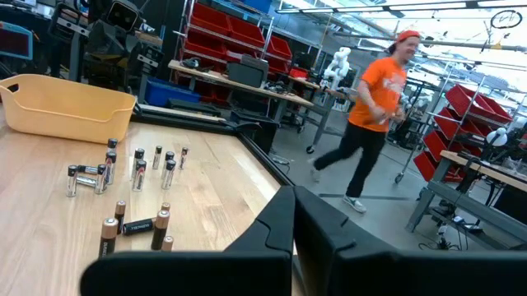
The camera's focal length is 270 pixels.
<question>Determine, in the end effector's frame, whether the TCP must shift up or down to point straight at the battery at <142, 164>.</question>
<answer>down</answer>
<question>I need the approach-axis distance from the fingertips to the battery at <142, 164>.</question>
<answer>25.8 centimetres</answer>
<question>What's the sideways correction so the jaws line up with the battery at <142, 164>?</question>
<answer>19.1 centimetres to the left</answer>
